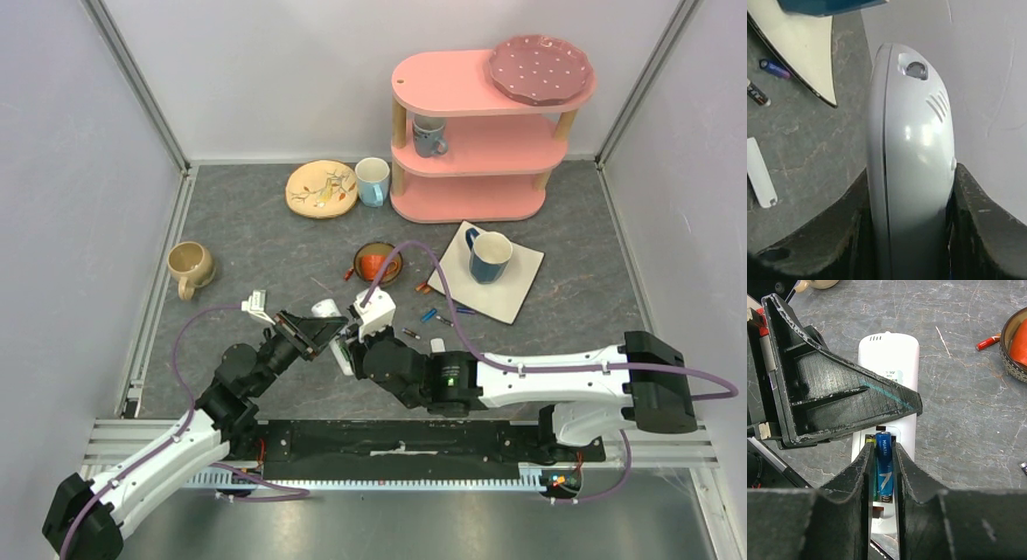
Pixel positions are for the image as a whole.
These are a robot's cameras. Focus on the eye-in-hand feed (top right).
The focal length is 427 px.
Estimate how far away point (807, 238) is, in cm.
8.6
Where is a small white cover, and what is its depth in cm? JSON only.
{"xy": [758, 173], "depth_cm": 36.2}
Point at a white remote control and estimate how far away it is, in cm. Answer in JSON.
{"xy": [912, 130], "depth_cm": 8.8}
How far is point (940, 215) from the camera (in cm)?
9.7
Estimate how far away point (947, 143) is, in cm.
9.4
